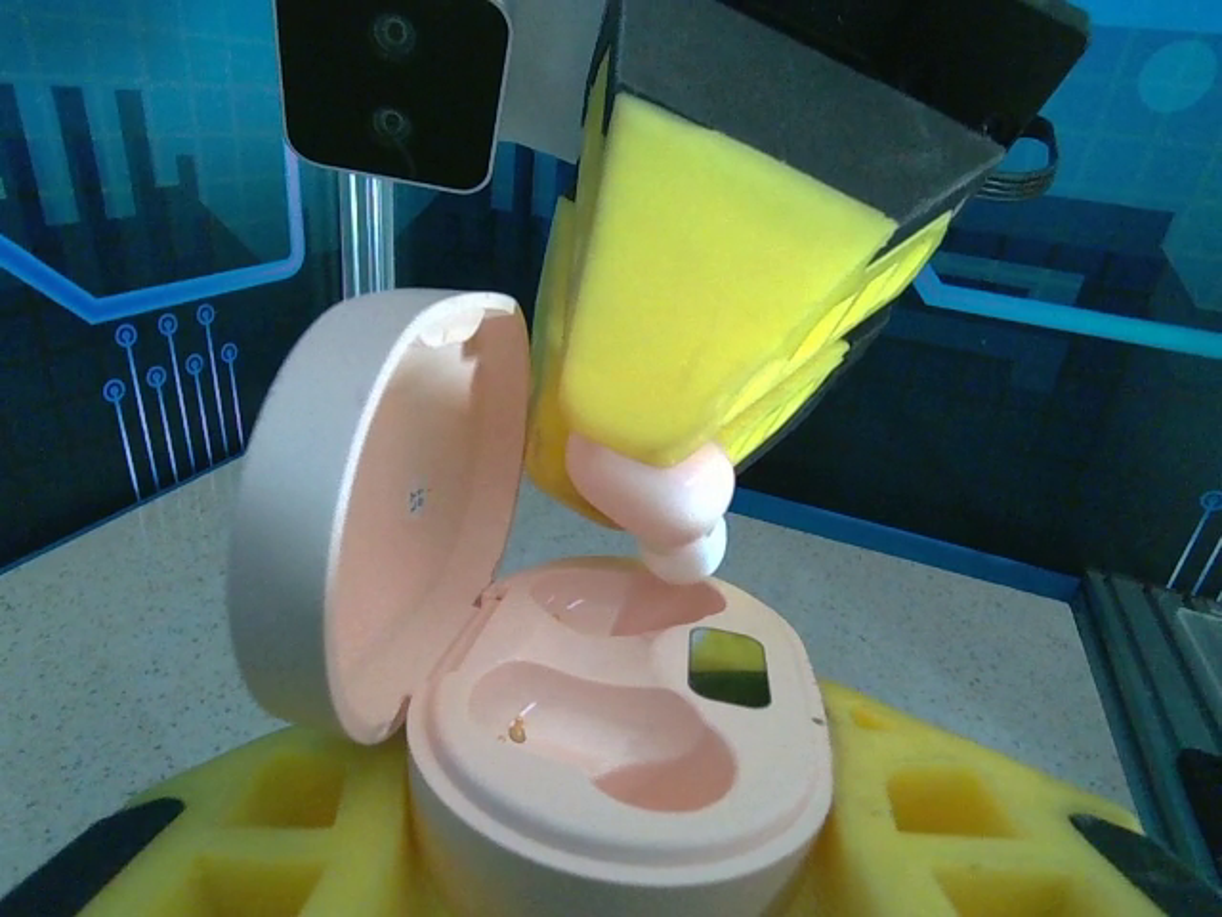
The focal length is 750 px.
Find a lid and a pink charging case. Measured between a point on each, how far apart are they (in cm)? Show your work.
Lid: pixel (417, 447), depth ~ 7.5 cm
Pink charging case: pixel (583, 784), depth ~ 5.8 cm
Offset across the image ~ 3.2 cm
Depth offset = 7.5 - 5.8 = 1.7 cm
Total distance = sqrt(offset across the image**2 + depth offset**2) = sqrt(3.2**2 + 1.7**2) = 3.6 cm
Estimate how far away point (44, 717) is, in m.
0.392
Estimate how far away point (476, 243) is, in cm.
73.6
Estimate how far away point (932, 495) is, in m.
0.663
